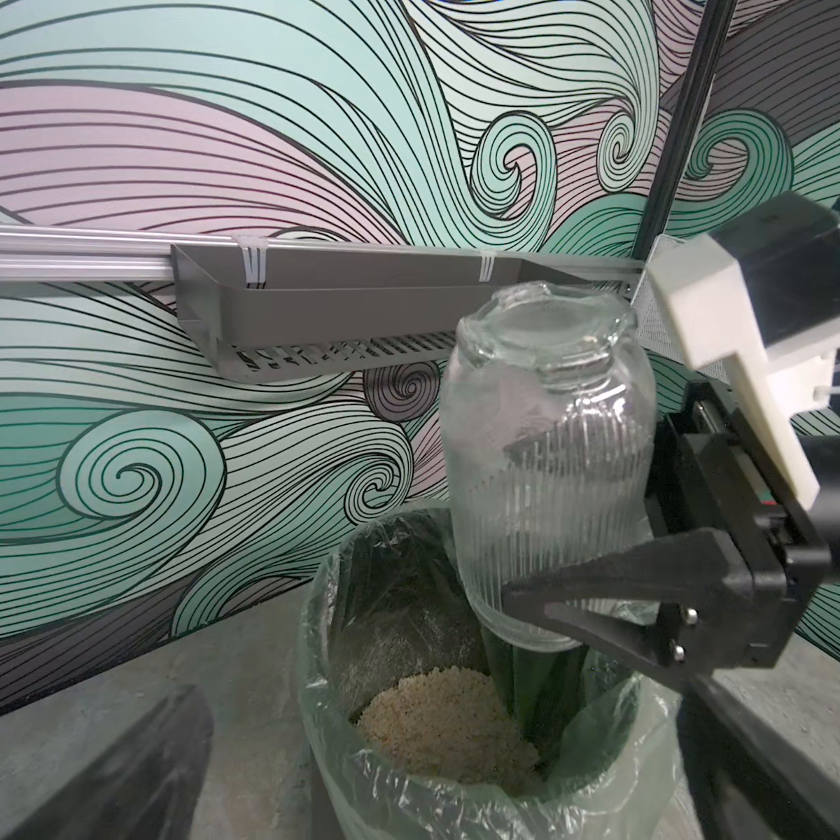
In the tool frame, what's the up-or-down component of the offset to the black plastic-lined bin at (x=334, y=726) from the tool axis in millimetres? 132 mm down
how much further does the gripper need to advance to be level with the black plastic-lined bin at (x=334, y=726)
Measure in millimetres. about 78 mm
Determine the left-right offset of the black plastic-lined bin at (x=334, y=726) from the fingertips. Measure in millimetres. 52 mm to the left
